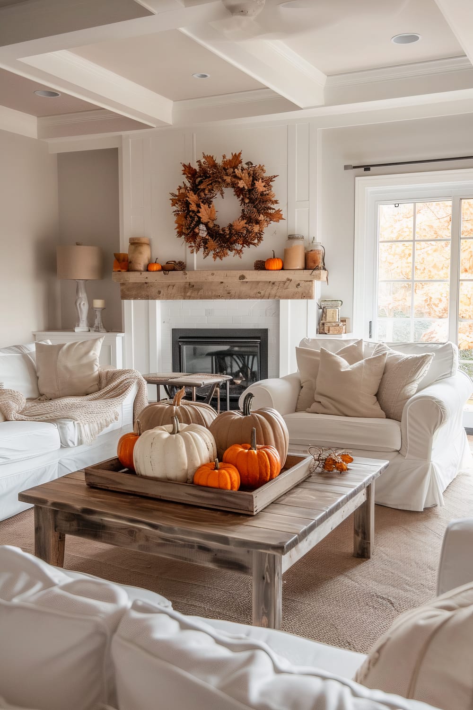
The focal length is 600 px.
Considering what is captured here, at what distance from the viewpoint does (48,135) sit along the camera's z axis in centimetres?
625

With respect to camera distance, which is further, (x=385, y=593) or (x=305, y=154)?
(x=305, y=154)

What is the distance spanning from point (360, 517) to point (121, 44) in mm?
3544

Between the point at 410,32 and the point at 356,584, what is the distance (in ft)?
11.7

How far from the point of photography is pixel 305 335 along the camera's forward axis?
5.49 meters

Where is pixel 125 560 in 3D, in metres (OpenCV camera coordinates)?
(-0.48, 0.89, 2.62)

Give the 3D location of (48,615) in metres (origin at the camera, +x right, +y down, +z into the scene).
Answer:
(-0.19, 0.26, 0.61)

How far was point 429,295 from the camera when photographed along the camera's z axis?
527 cm

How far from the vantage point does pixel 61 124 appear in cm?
616

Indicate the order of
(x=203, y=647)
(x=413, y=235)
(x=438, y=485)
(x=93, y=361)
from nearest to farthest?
(x=203, y=647) → (x=438, y=485) → (x=93, y=361) → (x=413, y=235)

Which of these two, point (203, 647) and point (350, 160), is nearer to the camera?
point (203, 647)

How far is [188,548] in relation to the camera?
6.02ft

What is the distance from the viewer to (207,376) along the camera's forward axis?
4.73 meters

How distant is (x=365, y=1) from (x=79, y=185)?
3.98 meters

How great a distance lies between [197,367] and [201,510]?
13.4 ft

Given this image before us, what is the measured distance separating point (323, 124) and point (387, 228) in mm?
1075

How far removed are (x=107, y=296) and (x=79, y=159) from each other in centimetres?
153

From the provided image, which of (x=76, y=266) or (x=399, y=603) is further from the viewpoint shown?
(x=76, y=266)

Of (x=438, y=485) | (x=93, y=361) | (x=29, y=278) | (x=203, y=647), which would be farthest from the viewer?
(x=29, y=278)

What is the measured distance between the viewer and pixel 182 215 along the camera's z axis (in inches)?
219

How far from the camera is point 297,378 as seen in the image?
155 inches

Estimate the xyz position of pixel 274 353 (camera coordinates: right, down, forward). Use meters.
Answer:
(0.36, -0.01, 5.67)

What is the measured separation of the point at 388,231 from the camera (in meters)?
5.40
